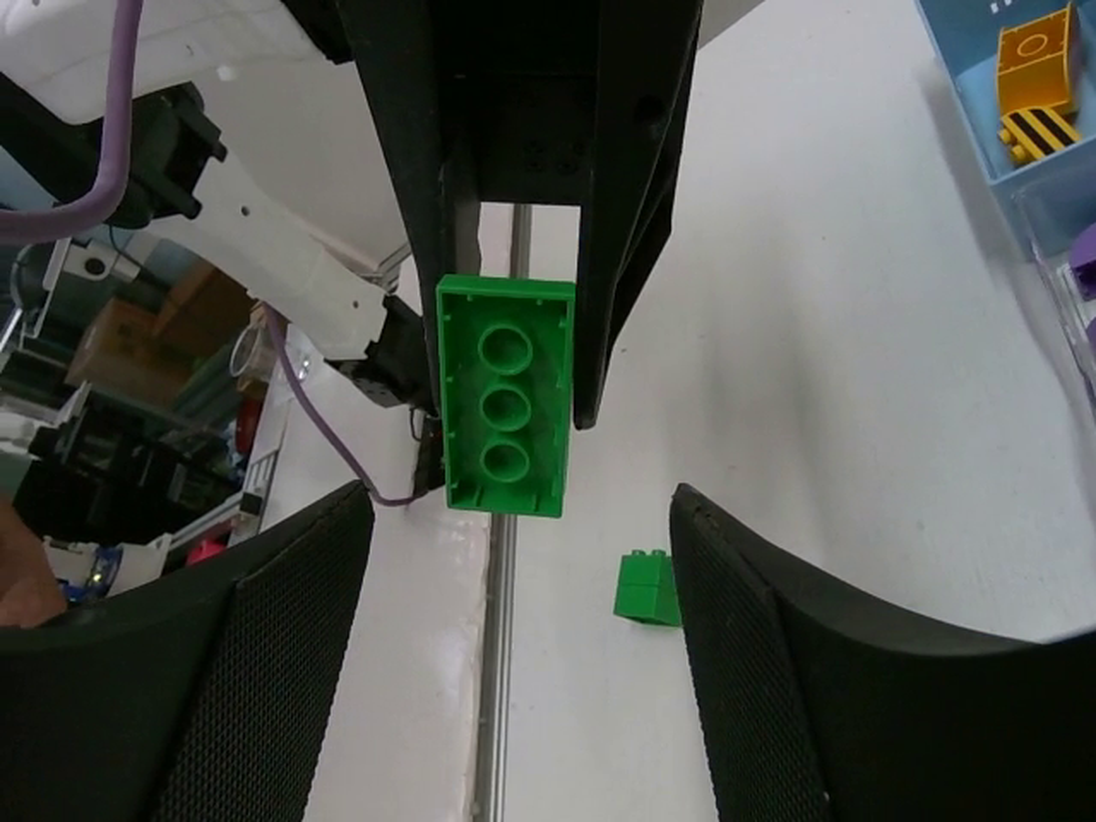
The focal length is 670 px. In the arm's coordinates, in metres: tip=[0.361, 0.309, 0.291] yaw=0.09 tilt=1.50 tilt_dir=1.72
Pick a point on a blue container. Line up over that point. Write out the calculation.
Blue container: at (1067, 197)
Where the gripper would land: (915, 693)
Offset right in the image ≈ 0.140 m
Offset up in the image ≈ 0.194 m
Image right, in the arm's axes = (cos(yaw), sin(yaw)) = (cos(0.09), sin(0.09)) = (0.996, 0.090)
Image up, in the arm's axes = (-sin(yaw), cos(yaw)) = (-0.090, 0.996)
Move = offset right · image right + offset up · image up = 0.140 · (0.996, 0.090) + 0.194 · (-0.090, 0.996) = (0.122, 0.206) m
New position = tip + move = (0.361, 0.309) + (0.122, 0.206) = (0.483, 0.515) m
Length of the move = √(0.122² + 0.206²) = 0.239 m
Lined up before the move (within 0.02 m)? 0.239 ≥ 0.02, so no
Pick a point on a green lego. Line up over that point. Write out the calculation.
Green lego: at (504, 329)
Where the gripper would land: (915, 693)
Offset right in the image ≈ 0.004 m
Offset up in the image ≈ 0.039 m
Image right, in the arm's axes = (cos(yaw), sin(yaw)) = (cos(0.09), sin(0.09)) = (0.996, 0.090)
Image up, in the arm's axes = (-sin(yaw), cos(yaw)) = (-0.090, 0.996)
Move = offset right · image right + offset up · image up = 0.004 · (0.996, 0.090) + 0.039 · (-0.090, 0.996) = (0.000, 0.039) m
New position = tip + move = (0.361, 0.309) + (0.000, 0.039) = (0.361, 0.348) m
Length of the move = √(0.000² + 0.039²) = 0.039 m
Lined up before the move (within 0.02 m)? 0.039 ≥ 0.02, so no
